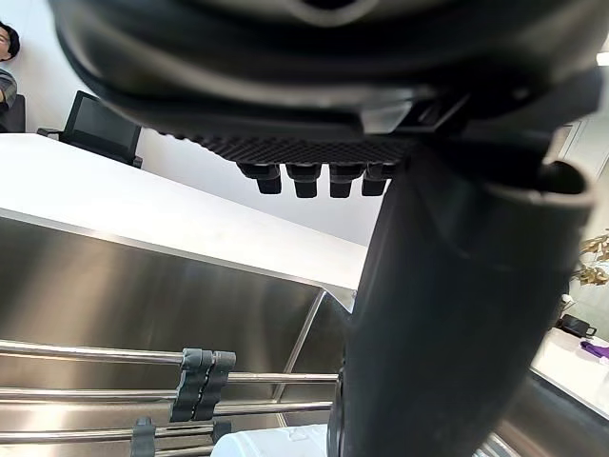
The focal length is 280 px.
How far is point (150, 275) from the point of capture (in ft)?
1.028

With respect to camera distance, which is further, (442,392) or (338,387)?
(338,387)

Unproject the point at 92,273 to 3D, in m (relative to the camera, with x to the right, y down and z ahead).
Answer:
(-0.228, 0.031, 0.286)

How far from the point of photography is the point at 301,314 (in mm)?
428

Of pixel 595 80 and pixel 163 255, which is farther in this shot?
pixel 163 255

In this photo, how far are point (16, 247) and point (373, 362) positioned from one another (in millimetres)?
348

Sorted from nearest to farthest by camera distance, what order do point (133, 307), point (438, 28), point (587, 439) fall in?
point (438, 28), point (133, 307), point (587, 439)

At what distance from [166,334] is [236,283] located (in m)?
0.097

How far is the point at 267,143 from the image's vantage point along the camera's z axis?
0.064m

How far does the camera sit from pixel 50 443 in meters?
0.211

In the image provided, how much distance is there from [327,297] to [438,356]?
39.0 cm

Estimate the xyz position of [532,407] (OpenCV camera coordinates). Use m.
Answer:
(0.332, 0.255, 0.438)

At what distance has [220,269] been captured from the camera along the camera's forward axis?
357mm

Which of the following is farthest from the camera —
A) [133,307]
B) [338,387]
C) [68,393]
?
[133,307]

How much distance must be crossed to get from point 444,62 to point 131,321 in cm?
36.2

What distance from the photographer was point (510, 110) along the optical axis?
0.150ft

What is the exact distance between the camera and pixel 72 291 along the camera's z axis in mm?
278

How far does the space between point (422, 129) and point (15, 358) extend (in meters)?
0.362

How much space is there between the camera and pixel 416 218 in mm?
52

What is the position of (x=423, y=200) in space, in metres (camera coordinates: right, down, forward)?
(0.019, -0.008, 0.050)

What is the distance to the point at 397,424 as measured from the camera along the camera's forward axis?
0.061 m

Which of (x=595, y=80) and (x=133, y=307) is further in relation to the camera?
(x=133, y=307)

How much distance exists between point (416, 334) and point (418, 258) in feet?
0.048
